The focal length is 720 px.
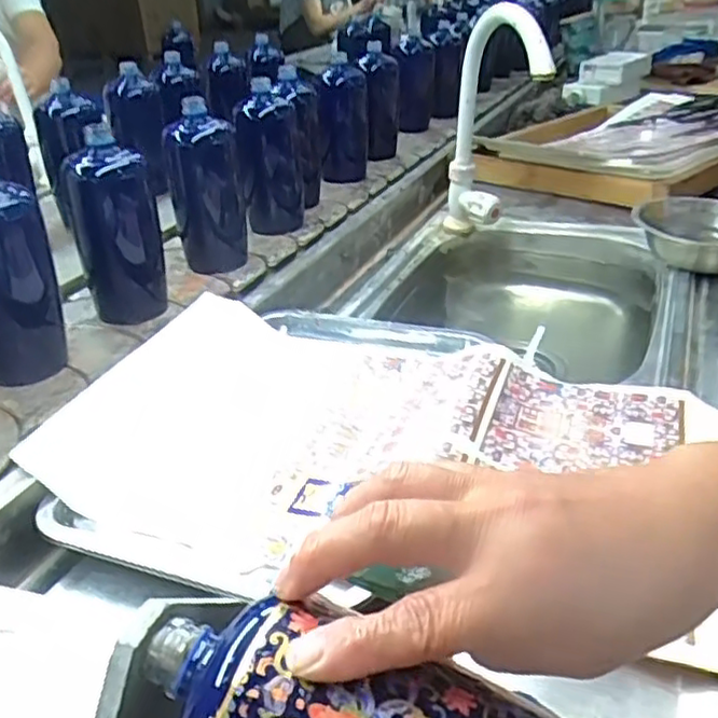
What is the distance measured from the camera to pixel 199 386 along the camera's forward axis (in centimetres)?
63.0

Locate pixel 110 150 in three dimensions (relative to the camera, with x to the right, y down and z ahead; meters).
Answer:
(-0.242, -0.203, 0.698)

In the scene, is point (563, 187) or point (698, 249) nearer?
point (698, 249)

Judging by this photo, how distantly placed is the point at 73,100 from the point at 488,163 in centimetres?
65.6

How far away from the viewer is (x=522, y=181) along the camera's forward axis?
1209 millimetres

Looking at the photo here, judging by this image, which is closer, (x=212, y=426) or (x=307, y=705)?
(x=307, y=705)

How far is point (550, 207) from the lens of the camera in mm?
1076

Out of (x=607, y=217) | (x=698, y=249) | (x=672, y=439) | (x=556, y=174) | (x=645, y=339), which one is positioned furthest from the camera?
(x=556, y=174)

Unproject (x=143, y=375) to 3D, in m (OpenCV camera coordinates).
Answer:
(-0.187, 0.015, 0.622)

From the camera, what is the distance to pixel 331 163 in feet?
3.80

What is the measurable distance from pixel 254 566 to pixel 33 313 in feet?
1.15

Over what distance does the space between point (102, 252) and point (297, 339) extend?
21.7 centimetres

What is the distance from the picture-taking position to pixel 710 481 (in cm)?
25.6

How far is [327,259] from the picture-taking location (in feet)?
2.88

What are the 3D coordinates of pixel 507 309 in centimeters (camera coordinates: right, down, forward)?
(19.7, -6.5, 95.0)

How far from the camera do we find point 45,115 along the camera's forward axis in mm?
968

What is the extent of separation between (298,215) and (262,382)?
0.44 m

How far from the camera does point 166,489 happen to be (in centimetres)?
51.6

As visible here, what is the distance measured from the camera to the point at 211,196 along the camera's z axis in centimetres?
85.0

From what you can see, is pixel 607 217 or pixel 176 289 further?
pixel 607 217

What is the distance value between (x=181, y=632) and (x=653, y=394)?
461 millimetres

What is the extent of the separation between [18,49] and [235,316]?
141.8 cm

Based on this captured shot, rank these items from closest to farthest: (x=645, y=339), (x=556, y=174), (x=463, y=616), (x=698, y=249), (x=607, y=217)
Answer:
(x=463, y=616)
(x=698, y=249)
(x=645, y=339)
(x=607, y=217)
(x=556, y=174)
